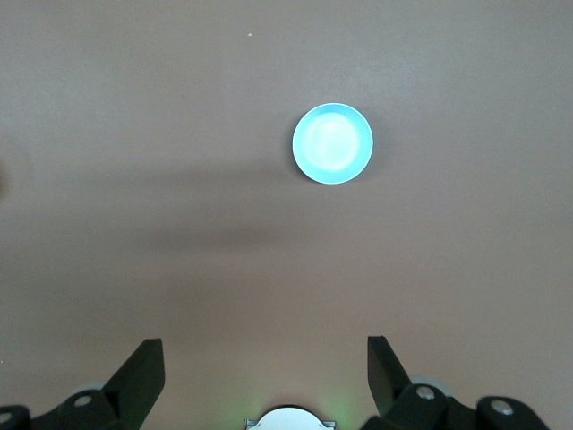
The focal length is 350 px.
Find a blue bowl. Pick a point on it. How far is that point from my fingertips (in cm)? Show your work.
Where the fingertips would meet: pixel (265, 342), depth ≈ 16.4 cm
Blue bowl: pixel (332, 143), depth ≈ 55.3 cm
Forward = object depth - fingertip depth = 55.3 - 16.4 = 38.9 cm
Right of the fingertips ≈ 8.1 cm
Down from the fingertips ≈ -17.6 cm
Total distance = √(forward² + right² + down²) = √(38.9² + 8.1² + (-17.6)²) = 43.5 cm
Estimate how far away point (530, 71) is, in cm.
50.9
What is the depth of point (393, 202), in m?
0.576
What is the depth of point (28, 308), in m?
0.671
